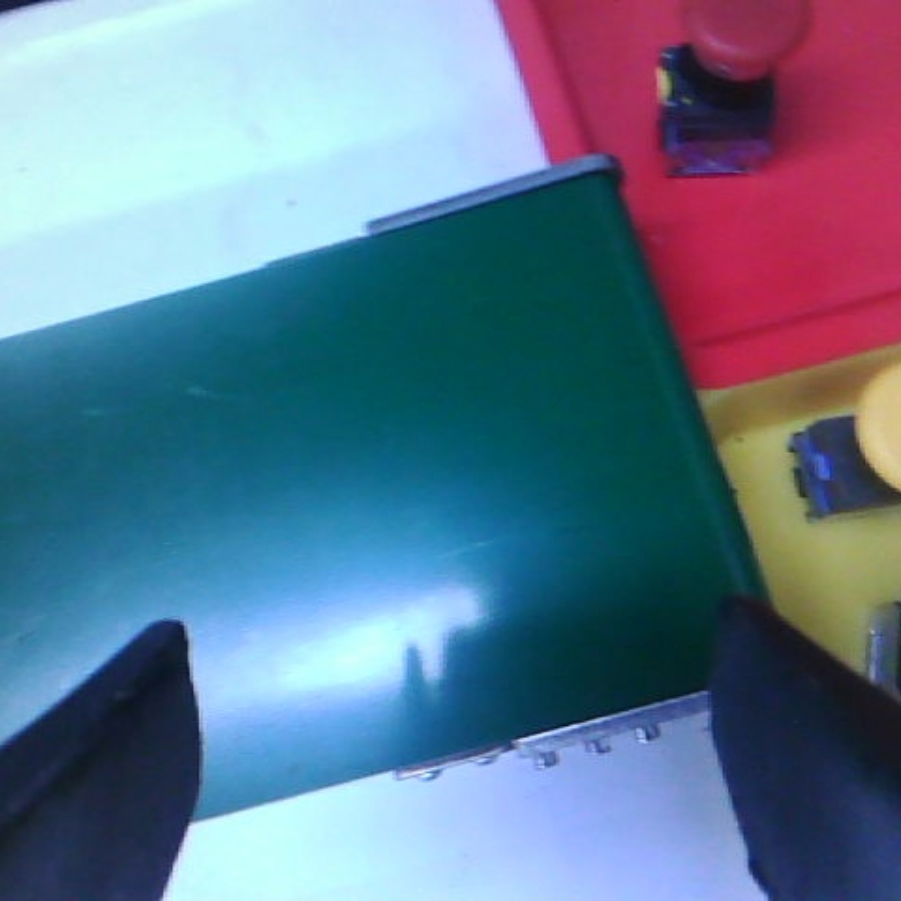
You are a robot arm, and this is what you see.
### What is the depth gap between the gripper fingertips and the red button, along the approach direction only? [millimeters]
200 millimeters

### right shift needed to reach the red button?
Yep

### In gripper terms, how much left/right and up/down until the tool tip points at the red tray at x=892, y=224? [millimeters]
Right 158 millimeters; up 22 millimeters

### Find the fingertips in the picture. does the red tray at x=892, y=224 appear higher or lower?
Higher

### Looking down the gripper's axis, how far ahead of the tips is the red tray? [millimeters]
245 millimeters

